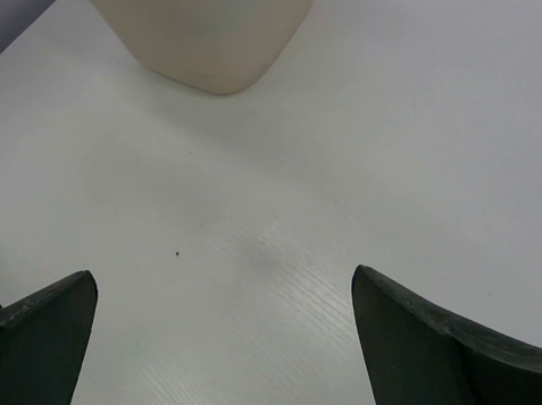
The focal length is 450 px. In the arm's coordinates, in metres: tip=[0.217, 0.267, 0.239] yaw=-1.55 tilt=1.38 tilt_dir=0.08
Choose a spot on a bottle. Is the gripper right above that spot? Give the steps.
Bottle: at (205, 15)
Where the gripper would land: (315, 379)
Error right in the image ≈ -0.047 m
Error up in the image ≈ 0.259 m
Image right, in the arm's axes = (cos(yaw), sin(yaw)) = (cos(-1.55), sin(-1.55)) = (0.021, -1.000)
Image up, in the arm's axes = (-sin(yaw), cos(yaw)) = (1.000, 0.021)
Move = error right × image right + error up × image up = -0.047 × (0.021, -1.000) + 0.259 × (1.000, 0.021) = (0.258, 0.052) m
New position = tip + move = (0.217, 0.267) + (0.258, 0.052) = (0.475, 0.319) m
Distance to move = √(0.258² + 0.052²) = 0.263 m
Lined up (within 0.02 m)? 0.263 ≥ 0.02, so no
